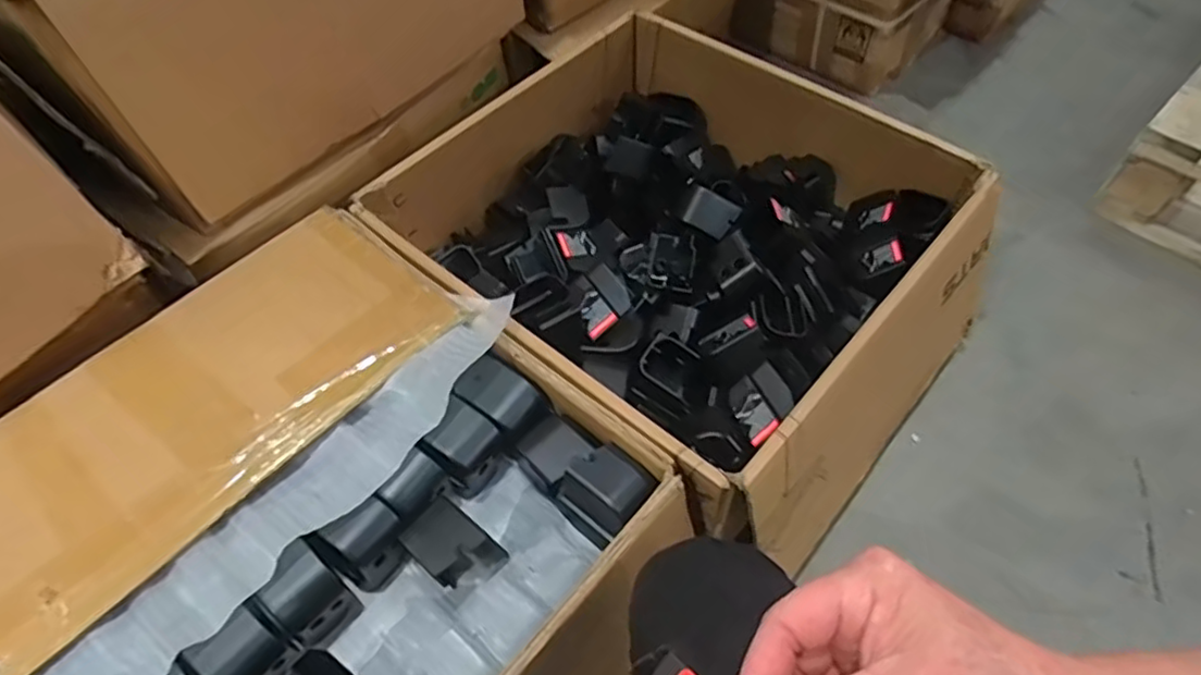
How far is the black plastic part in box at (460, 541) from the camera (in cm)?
59.6
